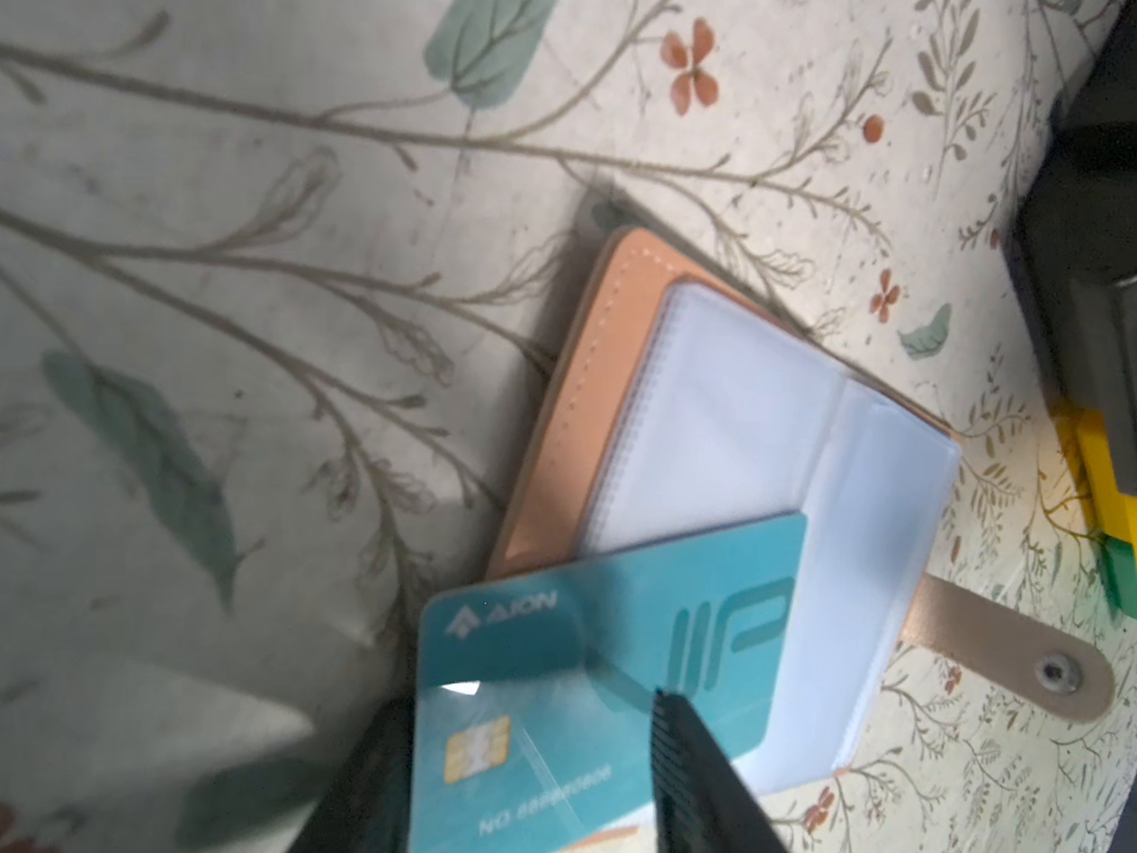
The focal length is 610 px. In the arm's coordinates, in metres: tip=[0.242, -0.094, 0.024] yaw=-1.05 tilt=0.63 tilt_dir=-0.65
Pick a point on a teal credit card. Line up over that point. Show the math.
Teal credit card: pixel (606, 630)
Spot straight below the gripper: (515, 712)
Error right in the picture ≈ 0.018 m
Error up in the picture ≈ 0.008 m
Picture right, in the arm's axes = (cos(yaw), sin(yaw)) = (cos(-1.05), sin(-1.05)) = (0.498, -0.867)
Picture up, in the arm's axes = (-sin(yaw), cos(yaw)) = (0.867, 0.498)
Move = error right × picture right + error up × picture up = 0.018 × (0.498, -0.867) + 0.008 × (0.867, 0.498) = (0.016, -0.012) m
New position = tip + move = (0.242, -0.094) + (0.016, -0.012) = (0.258, -0.106) m
Length of the move = √(0.016² + (-0.012)²) = 0.02000 m
Already lined up (within 0.02 m)? 0.02000 ≥ 0.02, so no
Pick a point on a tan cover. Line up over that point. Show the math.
Tan cover: pixel (566, 405)
Spot straight below the gripper: (515, 712)
Error right in the picture ≈ 0.011 m
Error up in the picture ≈ 0.047 m
Picture right, in the arm's axes = (cos(yaw), sin(yaw)) = (cos(-1.05), sin(-1.05)) = (0.498, -0.867)
Picture up, in the arm's axes = (-sin(yaw), cos(yaw)) = (0.867, 0.498)
Move = error right × picture right + error up × picture up = 0.011 × (0.498, -0.867) + 0.047 × (0.867, 0.498) = (0.046, 0.014) m
New position = tip + move = (0.242, -0.094) + (0.046, 0.014) = (0.288, -0.080) m
Length of the move = √(0.046² + 0.014²) = 0.048 m
Already lined up (within 0.02 m)? 0.048 ≥ 0.02, so no
